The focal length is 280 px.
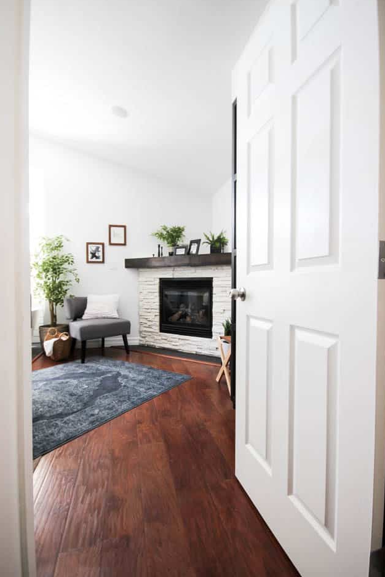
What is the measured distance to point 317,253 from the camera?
0.79m

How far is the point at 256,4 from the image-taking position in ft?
5.47

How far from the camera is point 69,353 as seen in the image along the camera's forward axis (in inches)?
142

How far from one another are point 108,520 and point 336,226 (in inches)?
52.8

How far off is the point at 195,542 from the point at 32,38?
3383 millimetres

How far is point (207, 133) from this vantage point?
3052 millimetres

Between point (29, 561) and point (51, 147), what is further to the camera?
point (51, 147)

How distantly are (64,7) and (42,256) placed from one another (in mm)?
2784

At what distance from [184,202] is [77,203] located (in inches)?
65.5

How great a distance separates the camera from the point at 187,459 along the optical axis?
4.89 ft

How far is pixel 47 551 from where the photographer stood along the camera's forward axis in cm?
97

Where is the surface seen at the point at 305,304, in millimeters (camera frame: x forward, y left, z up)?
(838, -345, -49)

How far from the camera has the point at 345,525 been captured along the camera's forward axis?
27.1 inches

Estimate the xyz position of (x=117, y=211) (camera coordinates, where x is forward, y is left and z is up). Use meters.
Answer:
(4.36, 1.19, 1.22)

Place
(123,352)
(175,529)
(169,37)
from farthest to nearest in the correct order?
(123,352), (169,37), (175,529)

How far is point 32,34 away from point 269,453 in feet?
10.6

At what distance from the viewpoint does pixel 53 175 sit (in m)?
4.10

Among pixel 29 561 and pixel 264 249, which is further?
pixel 264 249

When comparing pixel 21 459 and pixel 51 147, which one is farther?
pixel 51 147

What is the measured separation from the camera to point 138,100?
2.71 metres

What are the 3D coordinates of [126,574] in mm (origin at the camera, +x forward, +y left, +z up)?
(889, 210, -910)

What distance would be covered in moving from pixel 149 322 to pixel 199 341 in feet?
3.21

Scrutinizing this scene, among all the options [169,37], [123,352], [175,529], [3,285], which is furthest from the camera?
[123,352]
